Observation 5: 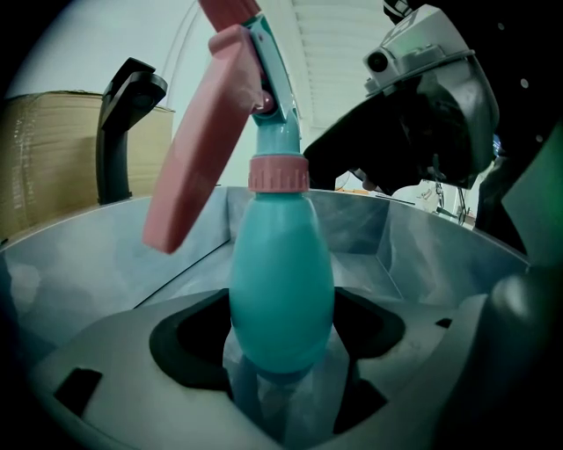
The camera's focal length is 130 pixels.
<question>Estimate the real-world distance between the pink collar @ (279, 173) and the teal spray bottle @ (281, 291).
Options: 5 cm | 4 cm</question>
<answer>5 cm</answer>
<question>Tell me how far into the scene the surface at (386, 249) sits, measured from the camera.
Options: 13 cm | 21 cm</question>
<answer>21 cm</answer>
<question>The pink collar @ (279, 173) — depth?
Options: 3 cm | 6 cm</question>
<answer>6 cm</answer>
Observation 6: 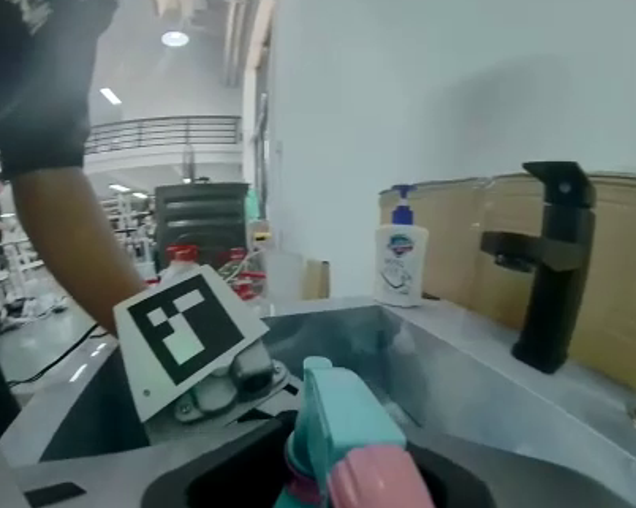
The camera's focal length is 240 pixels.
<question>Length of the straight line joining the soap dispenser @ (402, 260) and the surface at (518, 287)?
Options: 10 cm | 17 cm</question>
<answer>17 cm</answer>
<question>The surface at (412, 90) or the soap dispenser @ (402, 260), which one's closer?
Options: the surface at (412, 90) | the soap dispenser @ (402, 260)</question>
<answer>the soap dispenser @ (402, 260)</answer>
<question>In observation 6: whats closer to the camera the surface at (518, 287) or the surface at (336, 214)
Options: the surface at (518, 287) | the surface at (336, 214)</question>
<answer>the surface at (518, 287)</answer>
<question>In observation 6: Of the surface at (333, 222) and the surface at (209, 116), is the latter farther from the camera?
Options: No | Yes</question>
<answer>Yes</answer>
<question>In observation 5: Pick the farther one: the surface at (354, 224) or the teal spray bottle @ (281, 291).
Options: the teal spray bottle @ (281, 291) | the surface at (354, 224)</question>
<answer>the surface at (354, 224)</answer>
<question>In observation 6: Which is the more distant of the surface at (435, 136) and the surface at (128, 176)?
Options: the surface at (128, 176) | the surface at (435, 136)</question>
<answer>the surface at (128, 176)</answer>
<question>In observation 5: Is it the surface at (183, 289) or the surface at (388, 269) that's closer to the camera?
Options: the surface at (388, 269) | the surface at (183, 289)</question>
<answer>the surface at (183, 289)</answer>
